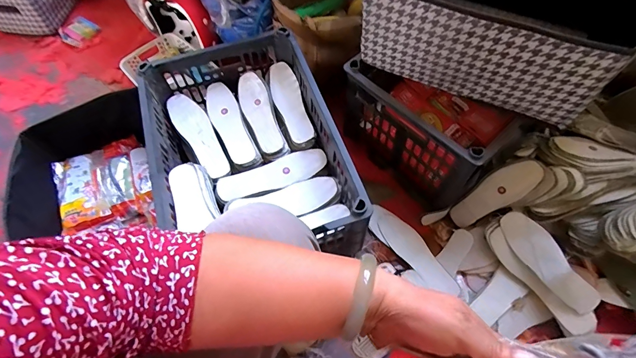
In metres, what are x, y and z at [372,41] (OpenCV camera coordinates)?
(0.104, -0.264, 0.681)

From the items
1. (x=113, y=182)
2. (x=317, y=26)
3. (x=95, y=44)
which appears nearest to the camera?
(x=317, y=26)

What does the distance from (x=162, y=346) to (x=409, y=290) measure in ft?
0.670

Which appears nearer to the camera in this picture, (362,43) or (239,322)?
(239,322)

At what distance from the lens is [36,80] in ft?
3.815

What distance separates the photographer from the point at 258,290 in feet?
0.912

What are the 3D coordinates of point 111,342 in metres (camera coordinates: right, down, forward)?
(-0.143, 0.113, 0.247)

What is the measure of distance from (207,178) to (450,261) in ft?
1.844

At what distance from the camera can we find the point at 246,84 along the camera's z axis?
846 millimetres

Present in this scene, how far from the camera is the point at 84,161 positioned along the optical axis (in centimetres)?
92.5

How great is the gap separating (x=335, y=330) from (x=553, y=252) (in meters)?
0.582

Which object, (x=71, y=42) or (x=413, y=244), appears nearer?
(x=413, y=244)

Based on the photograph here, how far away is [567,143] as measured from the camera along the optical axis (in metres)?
0.706

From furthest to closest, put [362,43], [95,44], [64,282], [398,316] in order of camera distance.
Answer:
[95,44] → [362,43] → [398,316] → [64,282]

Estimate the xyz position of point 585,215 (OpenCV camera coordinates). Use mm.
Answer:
(537, 74, 714)

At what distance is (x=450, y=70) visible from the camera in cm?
64.8

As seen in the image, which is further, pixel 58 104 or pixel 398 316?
pixel 58 104

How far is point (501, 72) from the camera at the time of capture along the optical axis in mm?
595

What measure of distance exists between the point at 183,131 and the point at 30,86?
73.4 centimetres

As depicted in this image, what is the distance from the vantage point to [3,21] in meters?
1.302

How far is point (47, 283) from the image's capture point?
0.215m

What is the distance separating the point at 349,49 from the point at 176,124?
1.479 ft

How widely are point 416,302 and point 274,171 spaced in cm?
52.8
